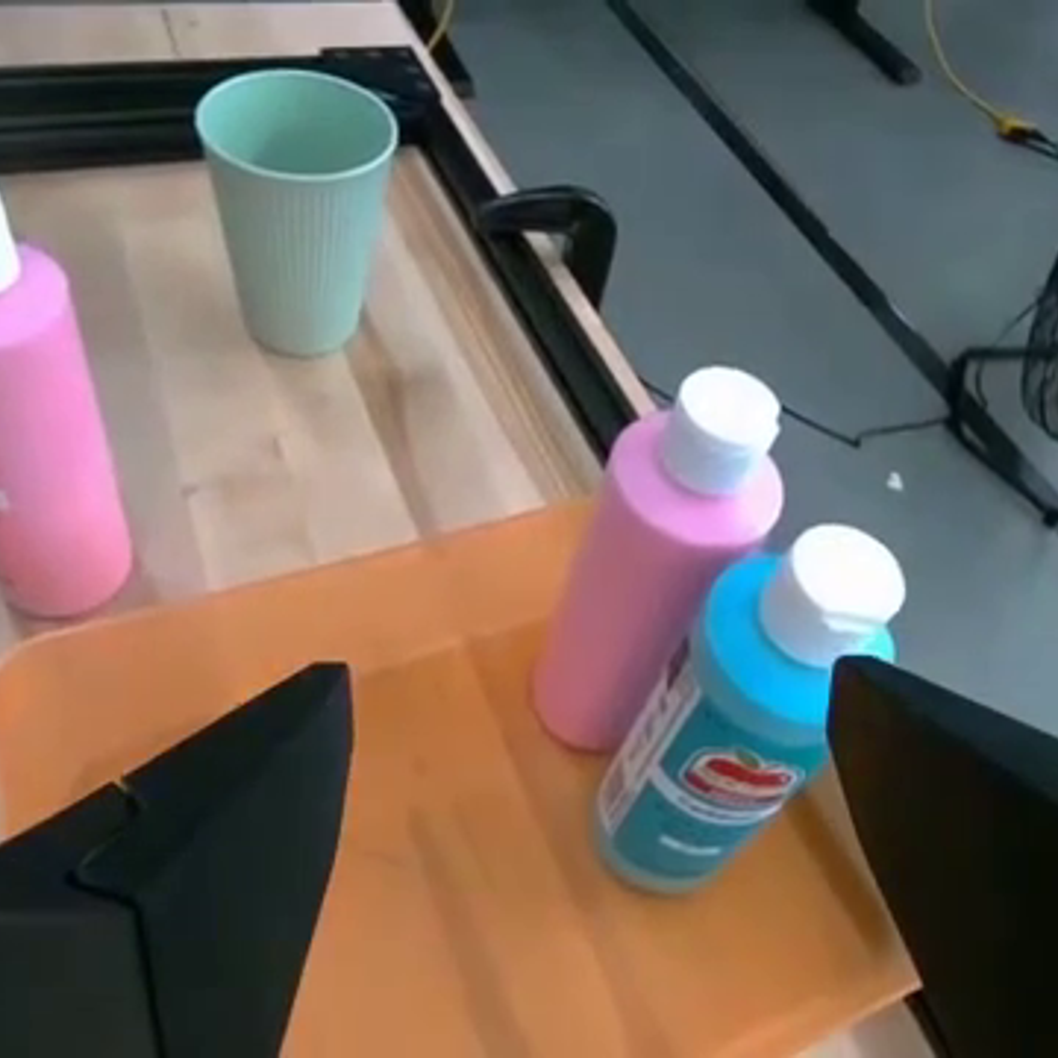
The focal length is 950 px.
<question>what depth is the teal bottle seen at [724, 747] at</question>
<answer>~0.243 m</answer>
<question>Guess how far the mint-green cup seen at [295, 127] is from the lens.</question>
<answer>~0.422 m</answer>
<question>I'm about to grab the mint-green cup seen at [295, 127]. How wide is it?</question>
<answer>~0.068 m</answer>
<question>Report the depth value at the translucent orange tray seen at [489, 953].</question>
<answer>~0.308 m</answer>
